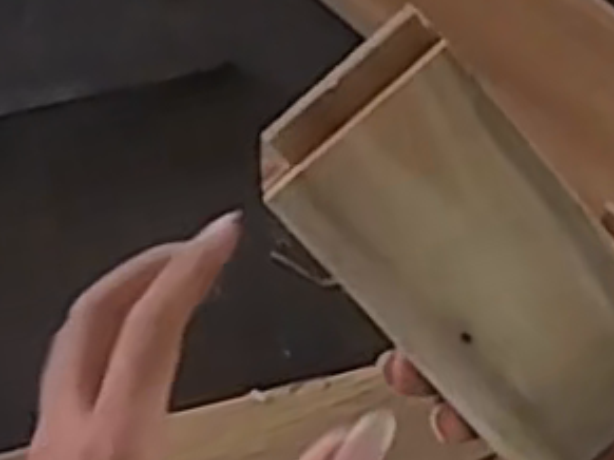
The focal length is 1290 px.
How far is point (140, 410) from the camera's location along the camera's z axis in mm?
384

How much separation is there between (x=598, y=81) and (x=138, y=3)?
21.7cm

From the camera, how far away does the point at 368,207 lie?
0.373 m

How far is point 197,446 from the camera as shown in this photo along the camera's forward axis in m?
0.547

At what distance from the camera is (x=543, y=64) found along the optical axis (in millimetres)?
557

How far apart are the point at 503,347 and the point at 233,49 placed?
0.842 feet

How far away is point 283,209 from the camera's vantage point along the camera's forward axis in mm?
371

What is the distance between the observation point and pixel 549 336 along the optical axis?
0.388 m

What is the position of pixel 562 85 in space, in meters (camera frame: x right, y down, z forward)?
(0.111, -0.063, 0.557)

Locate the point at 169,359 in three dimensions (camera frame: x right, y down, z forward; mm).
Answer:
(-41, 39, 394)

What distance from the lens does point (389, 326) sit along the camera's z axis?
383 millimetres

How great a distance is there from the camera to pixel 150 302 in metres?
0.399

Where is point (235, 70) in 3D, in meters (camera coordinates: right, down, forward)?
(-0.033, -0.074, 0.593)

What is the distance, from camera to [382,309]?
38.1 centimetres
